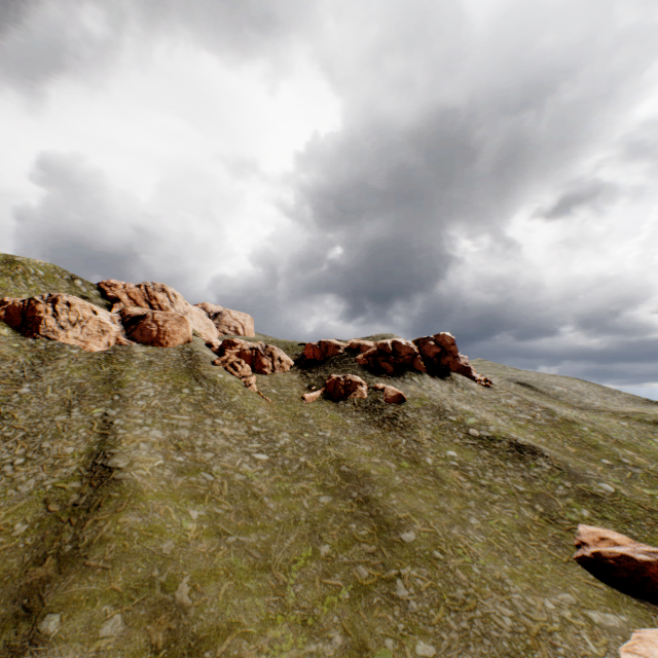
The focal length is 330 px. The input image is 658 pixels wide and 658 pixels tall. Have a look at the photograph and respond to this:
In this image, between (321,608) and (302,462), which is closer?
(321,608)

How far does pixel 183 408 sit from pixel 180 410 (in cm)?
55

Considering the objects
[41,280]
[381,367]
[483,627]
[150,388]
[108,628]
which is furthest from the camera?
[41,280]

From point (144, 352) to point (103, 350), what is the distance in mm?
4956

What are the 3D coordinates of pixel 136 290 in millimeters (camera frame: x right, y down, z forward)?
(-41528, -8306, 70875)

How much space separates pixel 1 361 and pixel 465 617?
4941 centimetres

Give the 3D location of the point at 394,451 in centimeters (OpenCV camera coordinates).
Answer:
(709, 1335, 3575)

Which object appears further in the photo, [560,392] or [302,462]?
[560,392]

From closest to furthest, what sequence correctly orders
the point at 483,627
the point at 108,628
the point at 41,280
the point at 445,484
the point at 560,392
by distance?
the point at 108,628 → the point at 483,627 → the point at 445,484 → the point at 41,280 → the point at 560,392

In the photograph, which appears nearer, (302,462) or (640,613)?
(640,613)

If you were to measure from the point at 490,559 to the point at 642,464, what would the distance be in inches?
1114

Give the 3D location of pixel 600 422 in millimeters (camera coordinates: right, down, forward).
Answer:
(40967, 14017, 49562)

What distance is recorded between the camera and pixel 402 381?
2016 inches

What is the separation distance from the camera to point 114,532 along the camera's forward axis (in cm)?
2027

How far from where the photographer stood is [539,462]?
35719 mm

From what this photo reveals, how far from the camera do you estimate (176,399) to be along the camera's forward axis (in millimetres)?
37281

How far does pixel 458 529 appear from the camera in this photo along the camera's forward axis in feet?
83.3

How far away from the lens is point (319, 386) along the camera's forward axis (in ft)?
170

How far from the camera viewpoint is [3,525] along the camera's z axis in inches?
798

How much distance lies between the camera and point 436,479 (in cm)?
3195

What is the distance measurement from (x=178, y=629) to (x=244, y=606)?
10.9 ft

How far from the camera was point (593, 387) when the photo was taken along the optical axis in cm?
7906

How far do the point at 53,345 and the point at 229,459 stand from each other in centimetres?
3094
